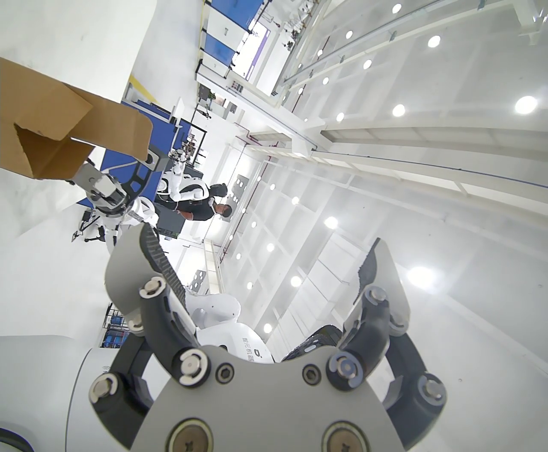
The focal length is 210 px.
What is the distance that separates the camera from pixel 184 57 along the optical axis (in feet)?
13.281

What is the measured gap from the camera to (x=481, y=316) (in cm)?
235.2

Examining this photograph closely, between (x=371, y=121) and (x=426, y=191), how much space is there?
201.2 centimetres

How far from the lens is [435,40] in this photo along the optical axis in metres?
3.539

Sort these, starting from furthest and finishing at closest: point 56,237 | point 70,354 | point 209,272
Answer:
1. point 209,272
2. point 56,237
3. point 70,354

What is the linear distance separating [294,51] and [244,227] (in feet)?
21.095

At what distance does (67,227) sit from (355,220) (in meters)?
4.998

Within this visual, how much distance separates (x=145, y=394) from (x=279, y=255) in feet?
21.231

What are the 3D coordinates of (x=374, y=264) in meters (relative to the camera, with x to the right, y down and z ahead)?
(0.053, 0.016, 0.100)

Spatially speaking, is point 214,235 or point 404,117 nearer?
point 404,117

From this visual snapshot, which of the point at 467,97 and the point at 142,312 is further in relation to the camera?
the point at 467,97

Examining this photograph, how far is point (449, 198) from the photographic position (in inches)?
129.49

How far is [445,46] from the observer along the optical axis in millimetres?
3381

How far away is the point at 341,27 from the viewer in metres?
5.572

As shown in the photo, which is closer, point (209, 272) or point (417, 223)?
point (417, 223)

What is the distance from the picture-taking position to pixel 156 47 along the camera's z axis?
2577mm

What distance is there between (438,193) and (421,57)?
2.835 metres

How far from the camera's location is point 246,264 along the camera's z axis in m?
7.899

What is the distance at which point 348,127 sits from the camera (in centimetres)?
511.7

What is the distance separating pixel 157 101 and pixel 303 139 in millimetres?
4434

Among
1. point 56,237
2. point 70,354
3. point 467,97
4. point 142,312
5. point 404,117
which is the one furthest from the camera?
point 404,117

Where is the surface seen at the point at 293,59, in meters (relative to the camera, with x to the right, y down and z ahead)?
(0.880, -5.700, 6.532)

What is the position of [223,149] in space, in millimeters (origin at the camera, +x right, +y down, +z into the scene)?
(-1675, -3195, 7900)
